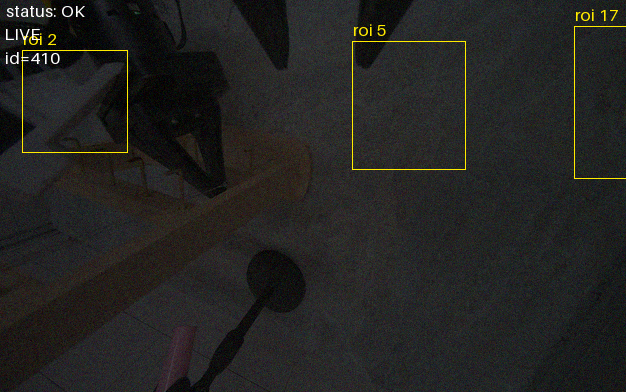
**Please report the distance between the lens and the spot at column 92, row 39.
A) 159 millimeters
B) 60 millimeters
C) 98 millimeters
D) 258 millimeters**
A

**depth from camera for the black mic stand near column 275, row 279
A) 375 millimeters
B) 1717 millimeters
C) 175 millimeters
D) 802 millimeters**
A

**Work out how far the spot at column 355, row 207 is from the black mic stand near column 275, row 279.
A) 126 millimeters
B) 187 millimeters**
B

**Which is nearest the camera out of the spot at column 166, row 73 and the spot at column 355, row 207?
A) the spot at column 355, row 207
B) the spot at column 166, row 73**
B

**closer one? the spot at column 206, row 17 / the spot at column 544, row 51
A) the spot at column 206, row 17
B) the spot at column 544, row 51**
B

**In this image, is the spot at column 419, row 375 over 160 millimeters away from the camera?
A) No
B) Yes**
B

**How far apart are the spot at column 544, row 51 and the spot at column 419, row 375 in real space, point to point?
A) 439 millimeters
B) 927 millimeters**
A

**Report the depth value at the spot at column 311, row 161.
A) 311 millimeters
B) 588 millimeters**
A

